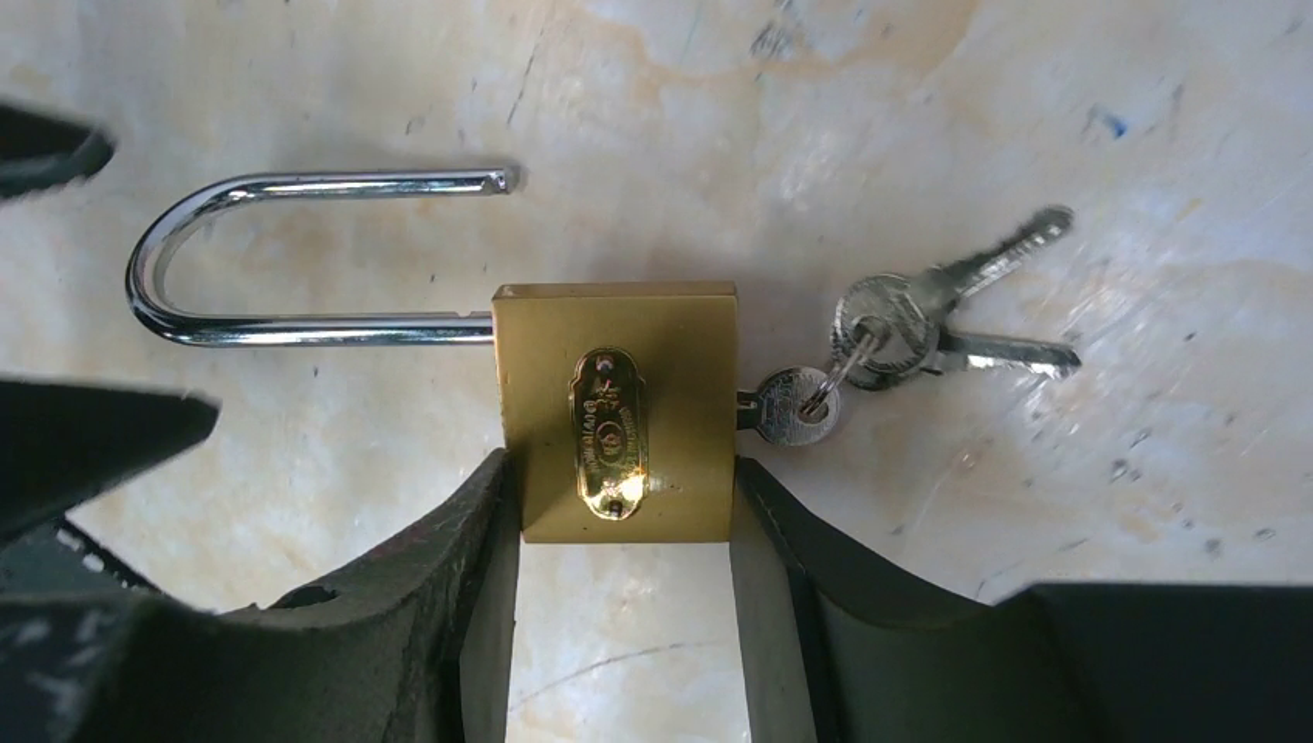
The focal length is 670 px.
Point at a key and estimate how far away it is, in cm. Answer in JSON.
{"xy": [768, 406], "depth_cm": 13.8}
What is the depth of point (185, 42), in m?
0.177
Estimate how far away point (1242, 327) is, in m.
0.109
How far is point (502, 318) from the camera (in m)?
0.124
